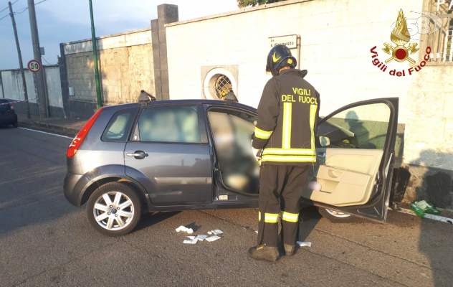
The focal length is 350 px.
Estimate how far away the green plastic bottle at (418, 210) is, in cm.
466.2
